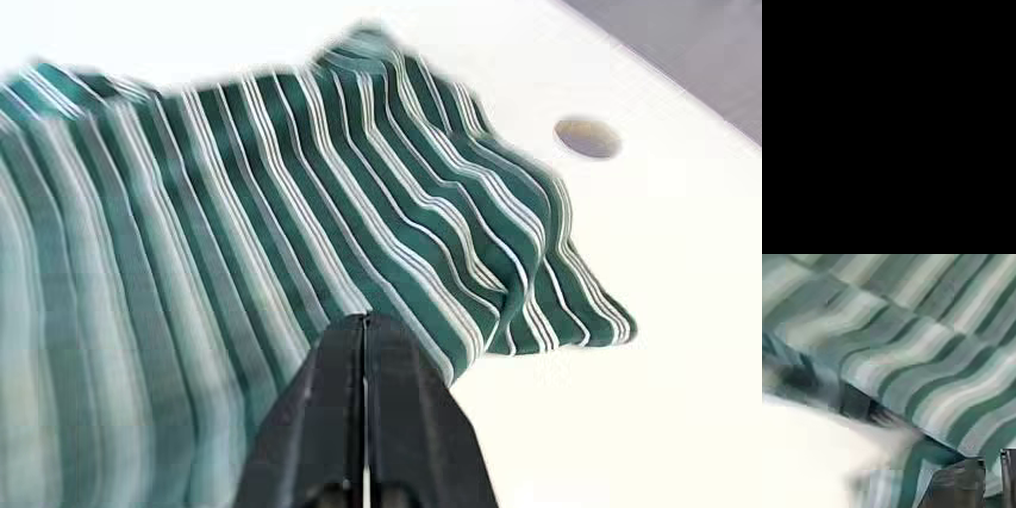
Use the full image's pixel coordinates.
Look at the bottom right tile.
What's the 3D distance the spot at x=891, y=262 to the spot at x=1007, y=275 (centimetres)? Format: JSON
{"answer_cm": 7.1}

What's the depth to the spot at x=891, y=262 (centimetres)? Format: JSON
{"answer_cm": 25.9}

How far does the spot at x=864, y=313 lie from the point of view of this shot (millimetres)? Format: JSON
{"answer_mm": 241}

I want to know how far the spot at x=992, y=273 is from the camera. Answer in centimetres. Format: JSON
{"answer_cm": 23.9}

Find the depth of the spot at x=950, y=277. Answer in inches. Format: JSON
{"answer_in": 9.7}

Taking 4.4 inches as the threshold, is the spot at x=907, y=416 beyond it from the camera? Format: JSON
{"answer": true}

